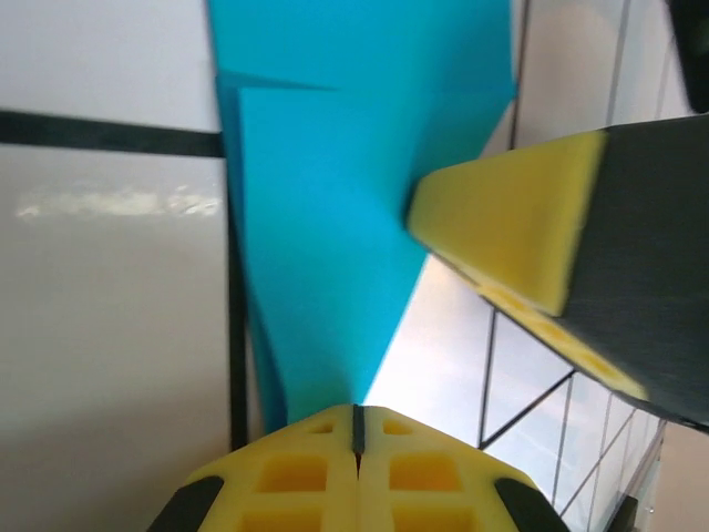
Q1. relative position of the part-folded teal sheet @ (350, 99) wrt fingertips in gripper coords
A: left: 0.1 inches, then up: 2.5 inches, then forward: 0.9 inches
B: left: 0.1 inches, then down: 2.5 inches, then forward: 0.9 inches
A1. A

